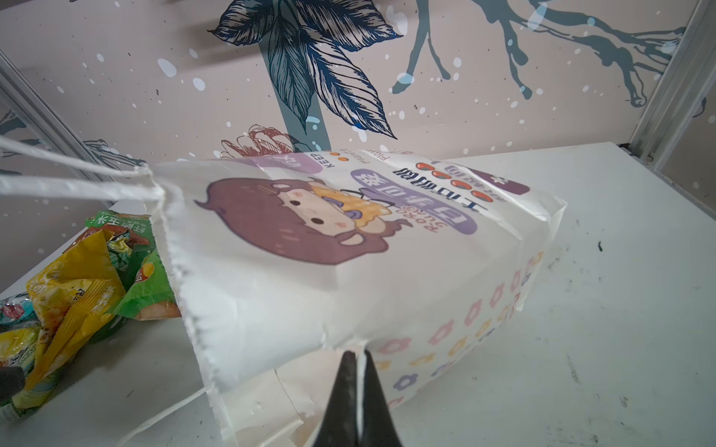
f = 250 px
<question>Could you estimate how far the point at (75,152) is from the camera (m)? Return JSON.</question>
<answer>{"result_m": 0.614}</answer>
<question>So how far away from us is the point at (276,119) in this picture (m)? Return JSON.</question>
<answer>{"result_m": 0.525}</answer>
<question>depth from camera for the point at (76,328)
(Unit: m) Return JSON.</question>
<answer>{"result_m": 0.277}</answer>
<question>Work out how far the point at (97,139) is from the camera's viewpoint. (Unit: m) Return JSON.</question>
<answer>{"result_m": 0.607}</answer>
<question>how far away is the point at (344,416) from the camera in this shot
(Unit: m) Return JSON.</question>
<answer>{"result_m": 0.065}</answer>
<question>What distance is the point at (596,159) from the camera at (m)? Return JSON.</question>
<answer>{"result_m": 0.416}</answer>
